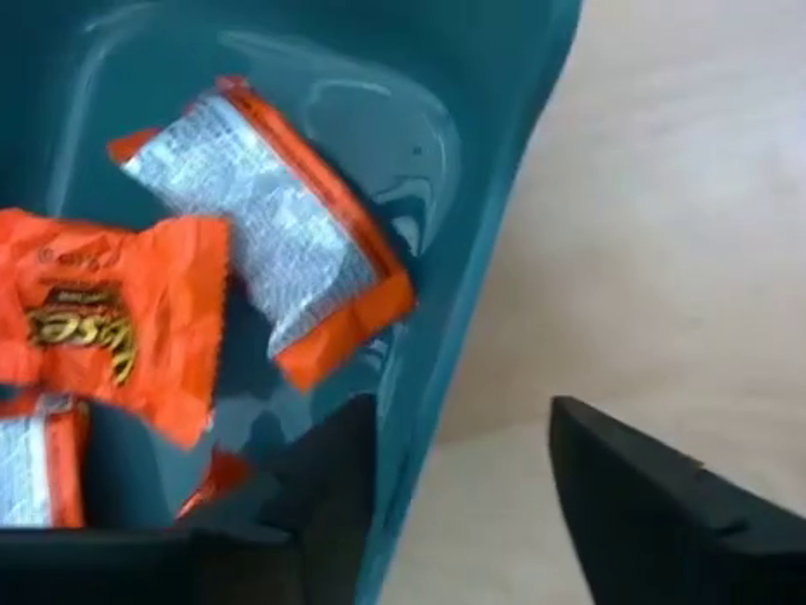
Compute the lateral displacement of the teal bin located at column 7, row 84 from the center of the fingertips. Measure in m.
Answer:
left: 0.12 m
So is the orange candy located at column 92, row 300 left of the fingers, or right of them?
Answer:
left
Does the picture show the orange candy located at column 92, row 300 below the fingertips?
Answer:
no
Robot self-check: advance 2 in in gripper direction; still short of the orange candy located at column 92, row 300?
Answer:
no
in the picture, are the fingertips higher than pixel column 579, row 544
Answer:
yes
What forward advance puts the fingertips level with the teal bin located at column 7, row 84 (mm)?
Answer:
64 mm
